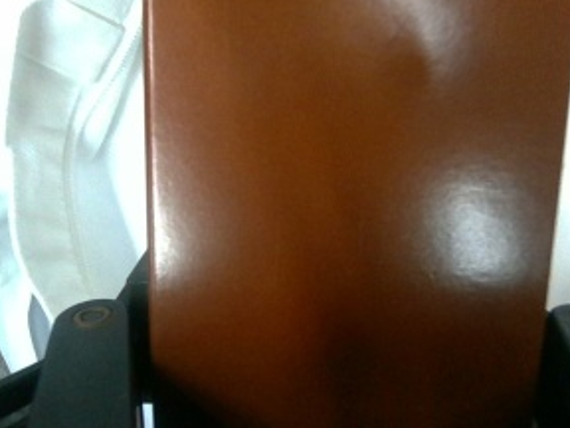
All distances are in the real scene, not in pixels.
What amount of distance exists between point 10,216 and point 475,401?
14.3 cm

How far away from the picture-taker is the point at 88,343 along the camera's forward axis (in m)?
0.066

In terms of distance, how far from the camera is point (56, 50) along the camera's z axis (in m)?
0.138

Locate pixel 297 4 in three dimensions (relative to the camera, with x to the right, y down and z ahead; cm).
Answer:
(0.2, -3.0, 6.3)

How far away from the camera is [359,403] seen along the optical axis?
2.77 inches

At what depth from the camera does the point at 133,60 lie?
0.552ft

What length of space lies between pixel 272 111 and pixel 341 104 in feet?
0.034

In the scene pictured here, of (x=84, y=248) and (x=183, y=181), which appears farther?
(x=84, y=248)

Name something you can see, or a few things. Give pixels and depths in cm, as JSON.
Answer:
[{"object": "glossy brown box", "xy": [357, 213], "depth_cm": 6.7}, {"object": "white bag", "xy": [70, 183], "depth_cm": 17.0}]

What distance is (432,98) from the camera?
0.064m

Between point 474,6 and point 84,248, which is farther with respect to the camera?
point 84,248

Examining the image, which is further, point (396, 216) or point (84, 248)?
point (84, 248)

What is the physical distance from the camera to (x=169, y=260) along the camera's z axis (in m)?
0.068

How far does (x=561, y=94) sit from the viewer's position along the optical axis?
0.064 meters

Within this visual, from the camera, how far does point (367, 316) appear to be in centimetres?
6.9

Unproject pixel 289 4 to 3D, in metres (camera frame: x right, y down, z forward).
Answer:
(0.001, -0.030, 0.063)

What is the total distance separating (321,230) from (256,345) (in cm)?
2.2

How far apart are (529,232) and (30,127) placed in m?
0.151
